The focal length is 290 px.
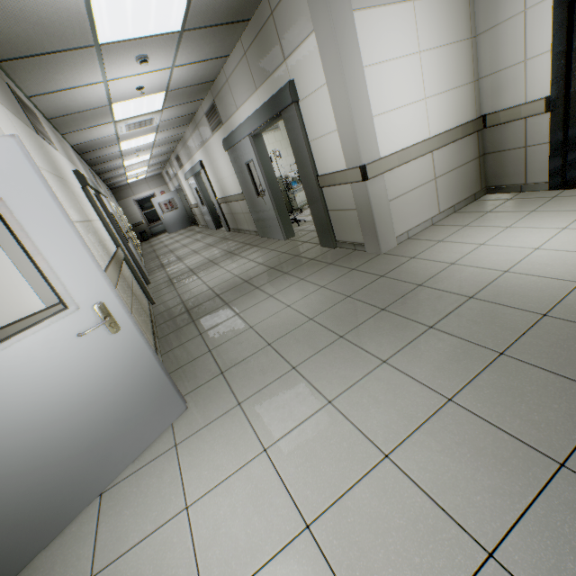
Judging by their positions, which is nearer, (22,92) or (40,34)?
(40,34)

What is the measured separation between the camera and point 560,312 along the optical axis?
6.37 feet

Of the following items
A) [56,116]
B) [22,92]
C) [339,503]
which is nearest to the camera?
[339,503]

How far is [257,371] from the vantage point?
2.46m

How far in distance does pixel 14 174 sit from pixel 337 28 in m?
3.12

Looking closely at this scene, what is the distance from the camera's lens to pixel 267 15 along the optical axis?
3617 millimetres

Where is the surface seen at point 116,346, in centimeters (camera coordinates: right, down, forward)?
(-112, 38, 188)

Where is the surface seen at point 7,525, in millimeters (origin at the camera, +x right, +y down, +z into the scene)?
(-1454, 1230, 1493)

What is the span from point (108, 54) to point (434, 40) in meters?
3.97

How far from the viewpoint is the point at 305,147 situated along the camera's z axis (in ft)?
13.3

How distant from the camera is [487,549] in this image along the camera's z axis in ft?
3.48

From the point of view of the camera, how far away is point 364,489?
1373 mm

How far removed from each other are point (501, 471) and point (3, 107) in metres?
4.07

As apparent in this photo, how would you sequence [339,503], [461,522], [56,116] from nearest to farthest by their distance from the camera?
[461,522] < [339,503] < [56,116]

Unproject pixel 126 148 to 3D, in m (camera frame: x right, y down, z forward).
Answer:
(-4.72, -4.07, 8.42)

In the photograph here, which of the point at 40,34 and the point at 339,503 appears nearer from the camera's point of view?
the point at 339,503

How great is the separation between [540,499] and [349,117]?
3459mm

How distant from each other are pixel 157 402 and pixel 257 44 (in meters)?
4.71

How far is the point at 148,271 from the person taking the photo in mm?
8289

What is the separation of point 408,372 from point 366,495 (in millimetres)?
824

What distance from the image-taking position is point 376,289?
3.04m

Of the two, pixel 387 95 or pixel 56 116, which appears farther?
pixel 56 116

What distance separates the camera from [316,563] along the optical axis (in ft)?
3.88
